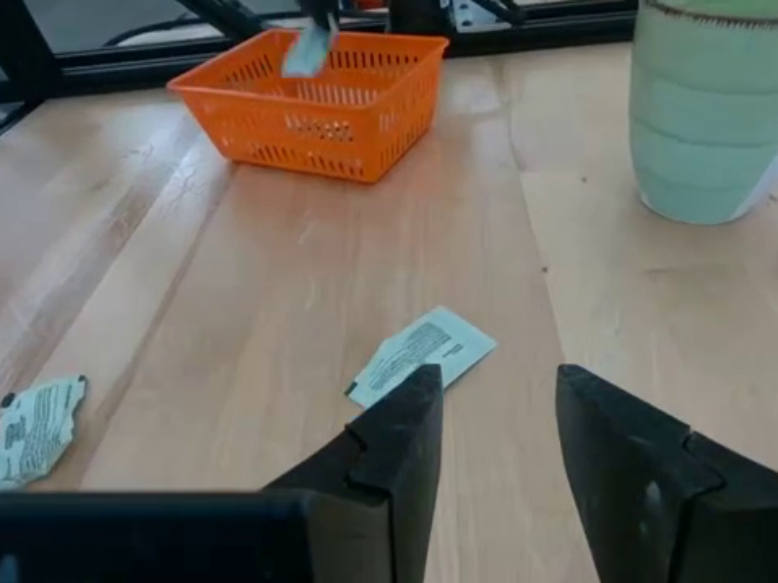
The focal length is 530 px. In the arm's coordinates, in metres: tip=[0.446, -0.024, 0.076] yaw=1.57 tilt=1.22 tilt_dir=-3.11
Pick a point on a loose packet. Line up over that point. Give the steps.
Loose packet: pixel (423, 353)
Spot straight below the gripper: (504, 553)
Error right in the image ~ -0.027 m
Error up in the image ~ 0.081 m
Image right, in the arm's axes = (cos(yaw), sin(yaw)) = (cos(1.57), sin(1.57)) = (0.001, 1.000)
Image up, in the arm's axes = (-sin(yaw), cos(yaw)) = (-1.000, 0.001)
Move = error right * image right + error up * image up = -0.027 * (0.001, 1.000) + 0.081 * (-1.000, 0.001) = (-0.081, -0.027) m
New position = tip + move = (0.446, -0.024) + (-0.081, -0.027) = (0.365, -0.051) m
Distance to move = sqrt((-0.081)**2 + (-0.027)**2) = 0.085 m
Already lined up (within 0.02 m)? 0.085 >= 0.02, so no
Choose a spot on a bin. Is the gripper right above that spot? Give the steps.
Bin: pixel (314, 106)
Spot straight below the gripper: (504, 553)
Error right in the image ~ -0.087 m
Error up in the image ~ 0.222 m
Image right, in the arm's axes = (cos(yaw), sin(yaw)) = (cos(1.57), sin(1.57)) = (0.001, 1.000)
Image up, in the arm's axes = (-sin(yaw), cos(yaw)) = (-1.000, 0.001)
Move = error right * image right + error up * image up = -0.087 * (0.001, 1.000) + 0.222 * (-1.000, 0.001) = (-0.222, -0.087) m
New position = tip + move = (0.446, -0.024) + (-0.222, -0.087) = (0.224, -0.111) m
Distance to move = sqrt((-0.222)**2 + (-0.087)**2) = 0.238 m
Lined up (within 0.02 m)? 0.238 >= 0.02, so no
